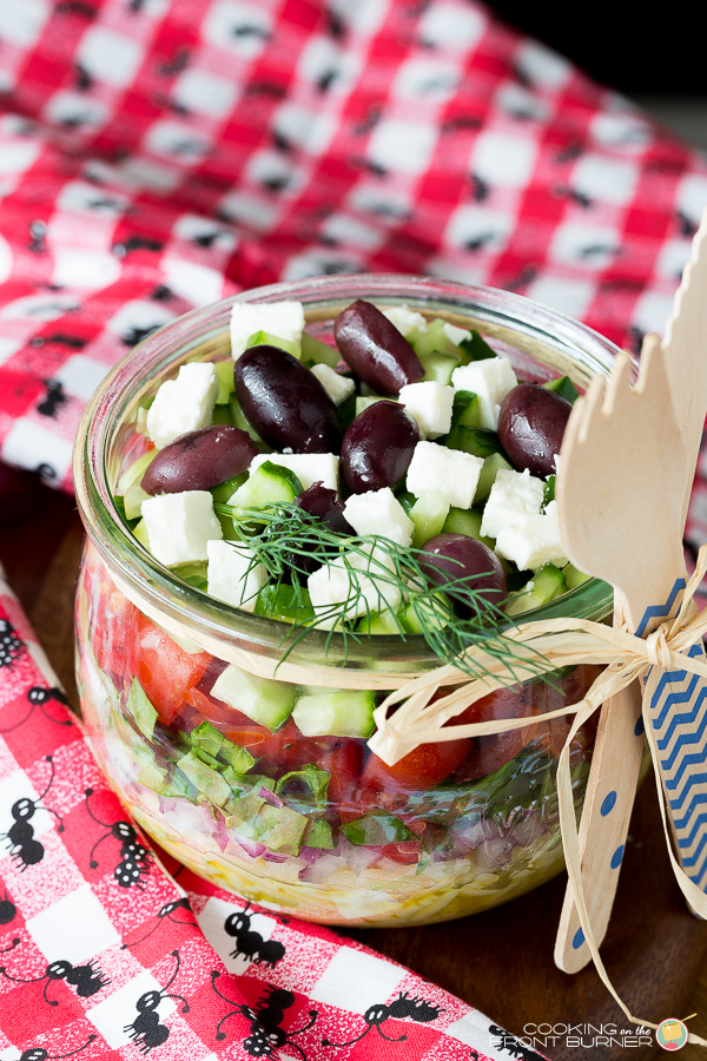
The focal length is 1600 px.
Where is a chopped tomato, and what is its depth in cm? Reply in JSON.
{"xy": [163, 667], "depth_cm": 31.2}
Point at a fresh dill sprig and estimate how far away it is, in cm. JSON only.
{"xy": [372, 587], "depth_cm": 29.3}
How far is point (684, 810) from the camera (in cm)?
32.8
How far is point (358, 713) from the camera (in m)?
0.292
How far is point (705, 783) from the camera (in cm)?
32.8
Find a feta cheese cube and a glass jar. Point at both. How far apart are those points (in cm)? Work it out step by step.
Feta cheese cube: at (352, 587), depth ~ 29.1 cm
Glass jar: at (286, 776), depth ~ 30.1 cm
Difference in the image plane ~ 3.8 cm
Depth difference = 30.1 - 29.1 = 1.0 cm
Distance = sqrt(difference in the image plane**2 + depth difference**2) = sqrt(3.8**2 + 1.0**2) = 3.9 cm
